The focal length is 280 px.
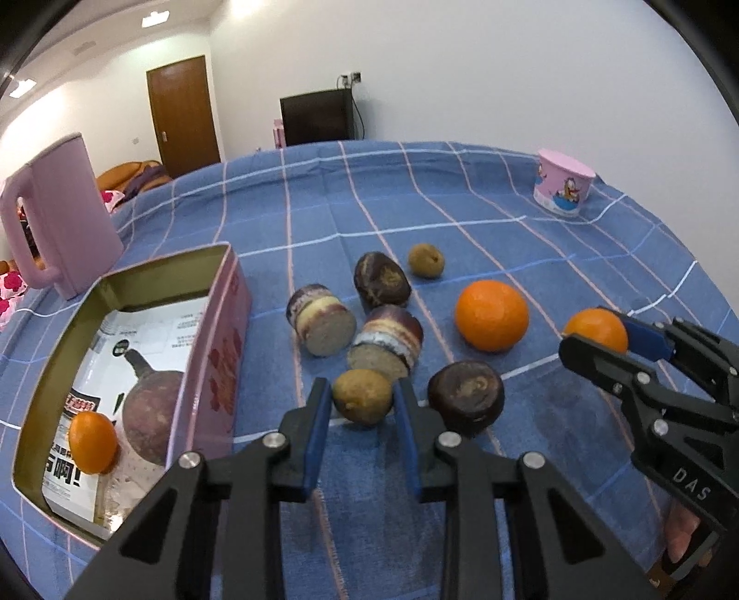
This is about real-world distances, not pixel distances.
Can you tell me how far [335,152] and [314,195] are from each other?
0.083 metres

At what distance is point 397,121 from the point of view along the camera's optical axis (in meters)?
1.239

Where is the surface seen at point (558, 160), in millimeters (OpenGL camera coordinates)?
(296, 233, -300)

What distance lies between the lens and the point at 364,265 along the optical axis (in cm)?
18.4

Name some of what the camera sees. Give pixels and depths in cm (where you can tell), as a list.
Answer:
- small brown fruit [427,261]: 20.7 cm
- pink kettle [60,217]
- pink tin [221,333]: 14.1 cm
- purple fruit [150,411]: 8.7 cm
- dark round fruit [465,398]: 11.8 cm

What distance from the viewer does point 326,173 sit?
0.355 metres

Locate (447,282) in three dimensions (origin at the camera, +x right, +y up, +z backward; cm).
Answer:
(6.8, 2.6, -21.4)

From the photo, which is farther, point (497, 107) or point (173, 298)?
point (497, 107)

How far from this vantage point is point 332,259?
9.46 inches

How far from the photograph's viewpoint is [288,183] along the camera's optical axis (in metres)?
0.349

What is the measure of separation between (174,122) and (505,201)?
14.380ft

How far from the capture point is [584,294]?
196mm

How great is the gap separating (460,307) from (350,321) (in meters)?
0.066

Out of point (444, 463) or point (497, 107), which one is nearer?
point (444, 463)

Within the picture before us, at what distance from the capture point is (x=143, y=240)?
31.6 cm

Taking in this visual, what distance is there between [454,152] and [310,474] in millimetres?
464

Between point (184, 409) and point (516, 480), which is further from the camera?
point (184, 409)

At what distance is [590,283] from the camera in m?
0.205
